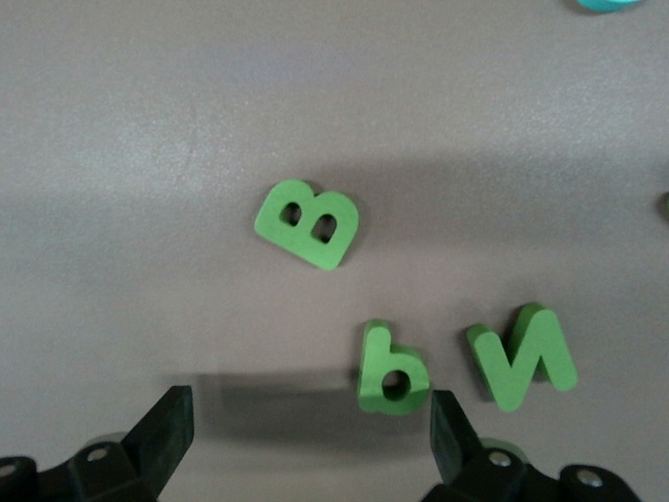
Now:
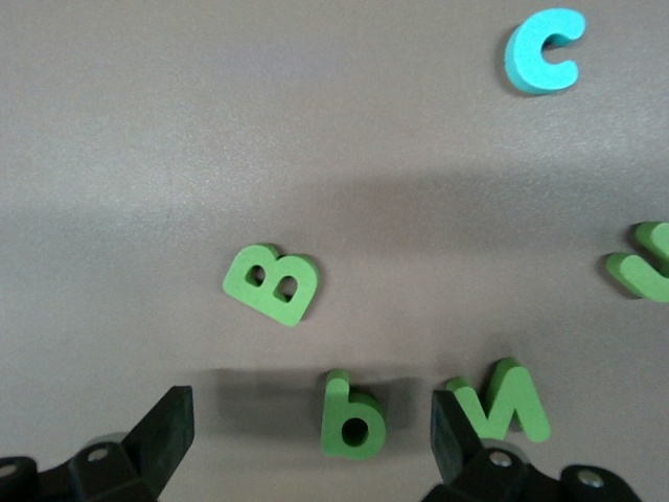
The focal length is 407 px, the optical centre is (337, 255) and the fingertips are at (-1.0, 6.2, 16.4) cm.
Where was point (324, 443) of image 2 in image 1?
[362, 398]
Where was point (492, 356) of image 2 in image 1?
[521, 299]
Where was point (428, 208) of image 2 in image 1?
[478, 143]
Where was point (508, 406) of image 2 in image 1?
[533, 352]
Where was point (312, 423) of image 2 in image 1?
[348, 381]
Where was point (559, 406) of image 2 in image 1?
[588, 351]
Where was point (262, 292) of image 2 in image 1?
[298, 232]
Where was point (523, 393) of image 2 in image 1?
[549, 338]
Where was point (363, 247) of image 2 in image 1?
[406, 185]
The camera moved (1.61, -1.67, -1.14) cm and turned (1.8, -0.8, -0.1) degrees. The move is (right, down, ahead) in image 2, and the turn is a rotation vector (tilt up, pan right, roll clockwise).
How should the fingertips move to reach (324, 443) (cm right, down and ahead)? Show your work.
In image 1: (362, 398)
Lens distortion: small
Without the rotation = (362, 398) rotated by (-1.8, 0.8, 0.1) degrees = (368, 413)
Parallax in x = 368 − 324 = 44 px
Pixels from centre = 368 − 337 = 31 px
Depth = (focal length × move right − pixels from centre × move ahead) ÷ parallax = (407 × 1.61 − 31 × (-1.14)) ÷ 44 = (655.27 − (-35.34)) ÷ 44 = 690.61 ÷ 44 = 15.7 cm
Right of the camera = (x − centre x) × depth ÷ focal length = (324 − 337) × 15.7 ÷ 407 = -0.5 cm
Down from the camera = (y − centre y) × depth ÷ focal length = (443 − 255) × 15.7 ÷ 407 = 7.3 cm
Offset = (right, down, depth) − fingertips = (-0.5, 7.3, 15.7) − (-1.0, 6.2, 16.4) = (0.5, 1.1, -0.7) cm
Would the fingertips close on that exact spot? maybe
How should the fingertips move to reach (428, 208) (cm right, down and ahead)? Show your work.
In image 1: (478, 143)
Lens distortion: small
Without the rotation = (478, 143) rotated by (-1.8, 0.8, 0.1) degrees = (483, 156)
Parallax in x = 483 − 428 = 55 px
Pixels from centre = 483 − 337 = 146 px
Depth = (focal length × move right − pixels from centre × move ahead) ÷ parallax = (407 × 1.61 − 146 × (-1.14)) ÷ 55 = (655.27 − (-166.44)) ÷ 55 = 821.71 ÷ 55 = 14.9 cm
Right of the camera = (x − centre x) × depth ÷ focal length = (428 − 337) × 14.9 ÷ 407 = 3.3 cm
Down from the camera = (y − centre y) × depth ÷ focal length = (208 − 255) × 14.9 ÷ 407 = -1.7 cm
Offset = (right, down, depth) − fingertips = (3.3, -1.7, 14.9) − (-1.0, 6.2, 16.4) = (4.3, -7.9, -1.5) cm
Would the fingertips close on that exact spot? no
